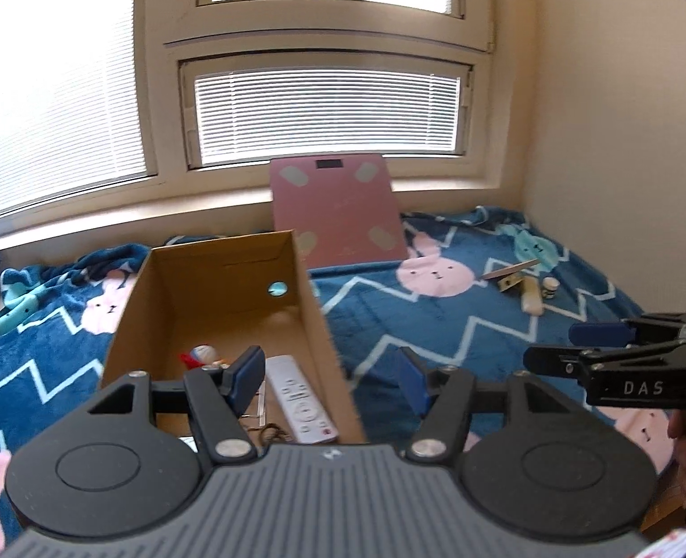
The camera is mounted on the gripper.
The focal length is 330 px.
(1) What's the depth of the pink bathroom scale at (338,211) in this frame? I need it in mm.
Solution: Roughly 663 mm
(2) Check whether the white remote at (300,401) lies at a greater depth than the open cardboard box at (233,301). Answer yes or no.
Solution: No
(3) Is the blue bunny blanket at (430,327) less than 200 mm from the camera? Answer yes or no.
Solution: No
(4) Estimate the camera's range to the spot at pixel (585,255). I need it in mm.
Solution: Roughly 618 mm
